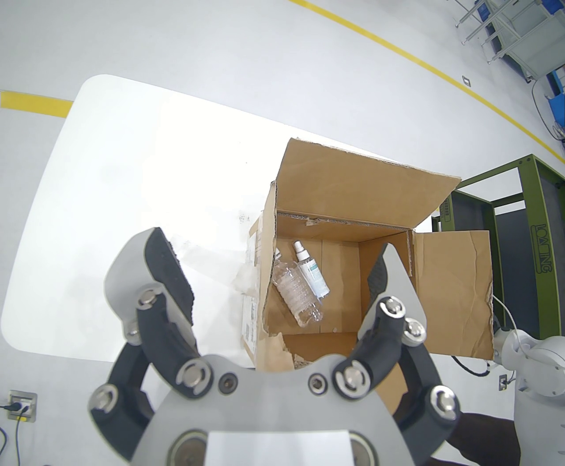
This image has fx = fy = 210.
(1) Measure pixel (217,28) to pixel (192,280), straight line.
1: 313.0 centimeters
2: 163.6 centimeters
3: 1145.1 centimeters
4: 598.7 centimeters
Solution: 2: 163.6 centimeters
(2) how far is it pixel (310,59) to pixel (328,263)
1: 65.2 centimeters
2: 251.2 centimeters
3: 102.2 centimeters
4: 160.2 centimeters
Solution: 4: 160.2 centimeters
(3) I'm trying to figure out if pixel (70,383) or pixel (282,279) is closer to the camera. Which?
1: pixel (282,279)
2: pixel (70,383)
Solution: 1: pixel (282,279)
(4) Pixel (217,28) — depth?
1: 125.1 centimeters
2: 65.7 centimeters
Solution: 1: 125.1 centimeters
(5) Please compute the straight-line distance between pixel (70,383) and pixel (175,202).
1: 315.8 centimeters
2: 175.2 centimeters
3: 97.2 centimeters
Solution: 3: 97.2 centimeters
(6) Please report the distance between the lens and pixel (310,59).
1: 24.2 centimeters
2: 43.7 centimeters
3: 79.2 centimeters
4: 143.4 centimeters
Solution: 4: 143.4 centimeters
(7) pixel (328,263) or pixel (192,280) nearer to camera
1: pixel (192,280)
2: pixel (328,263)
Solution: 1: pixel (192,280)
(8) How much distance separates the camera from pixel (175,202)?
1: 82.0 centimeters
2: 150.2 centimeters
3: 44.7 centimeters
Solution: 3: 44.7 centimeters
